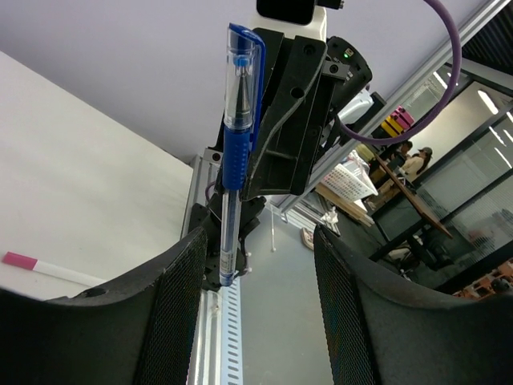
- If the arm swaps the places of the blue pen at column 246, row 47 and the pink cap at column 11, row 258, which way does the blue pen at column 246, row 47 travel in the image, left or right?
a. left
b. right
- a
- Taking error as where the robot ended minus where it should be, in image x increasing rightward: if it should be at the blue pen at column 246, row 47 but ended at the pink cap at column 11, row 258, is the error negative or positive?
a. positive
b. negative
- b
